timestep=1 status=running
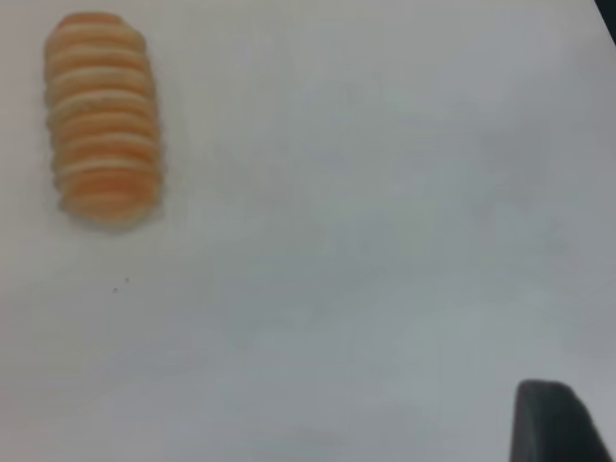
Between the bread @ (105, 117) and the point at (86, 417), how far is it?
16.9 cm

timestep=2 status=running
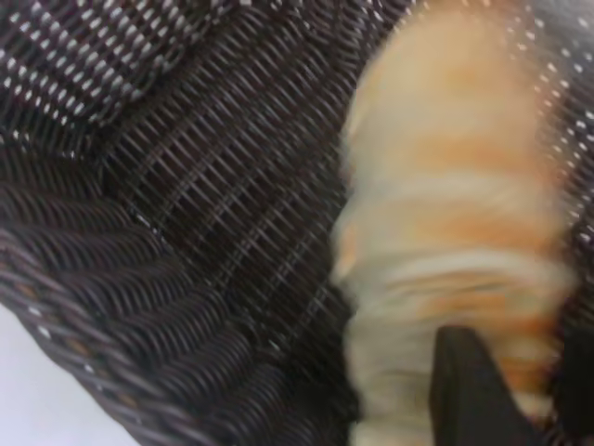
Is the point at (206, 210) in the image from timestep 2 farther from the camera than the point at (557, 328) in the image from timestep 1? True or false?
false

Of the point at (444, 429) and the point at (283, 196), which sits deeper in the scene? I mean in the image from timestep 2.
the point at (283, 196)

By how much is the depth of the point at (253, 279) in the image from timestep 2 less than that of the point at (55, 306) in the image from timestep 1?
18.1 cm

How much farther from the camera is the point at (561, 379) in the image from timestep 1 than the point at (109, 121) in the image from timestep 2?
13.6 cm

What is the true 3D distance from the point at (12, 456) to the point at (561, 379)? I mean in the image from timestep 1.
29.3 cm

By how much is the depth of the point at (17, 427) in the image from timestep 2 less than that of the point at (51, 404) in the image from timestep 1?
16.9 cm

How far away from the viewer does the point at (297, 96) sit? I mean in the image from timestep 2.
29.4 cm

